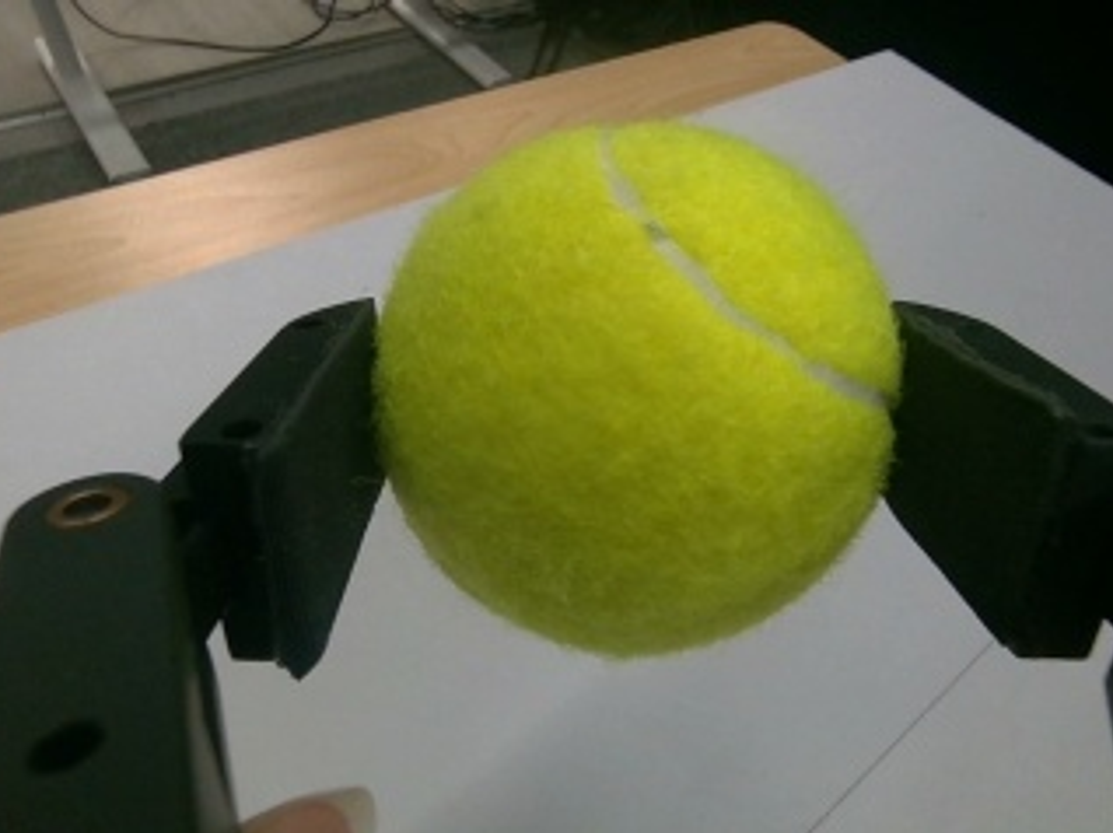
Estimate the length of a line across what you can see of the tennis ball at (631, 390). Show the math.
Actual size ≈ 6.5 cm
Edge pixels: (376, 390), (894, 390)
Size in pixels = 894 − 376 = 518 px
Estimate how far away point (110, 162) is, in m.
1.349
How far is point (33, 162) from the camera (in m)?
1.388
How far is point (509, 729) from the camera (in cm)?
21.9
